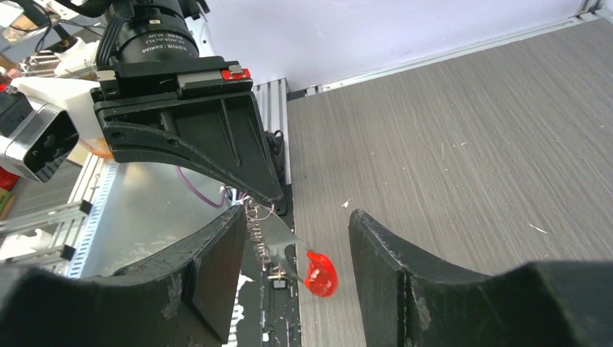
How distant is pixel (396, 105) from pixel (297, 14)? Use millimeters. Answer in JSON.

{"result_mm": 300}

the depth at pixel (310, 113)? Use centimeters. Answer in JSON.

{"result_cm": 73.2}

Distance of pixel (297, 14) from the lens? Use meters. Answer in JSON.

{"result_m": 0.695}

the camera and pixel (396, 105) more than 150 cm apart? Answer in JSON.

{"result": false}

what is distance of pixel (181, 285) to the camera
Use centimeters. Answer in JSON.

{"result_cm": 7.1}

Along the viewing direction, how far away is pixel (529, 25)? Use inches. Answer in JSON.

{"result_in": 29.5}

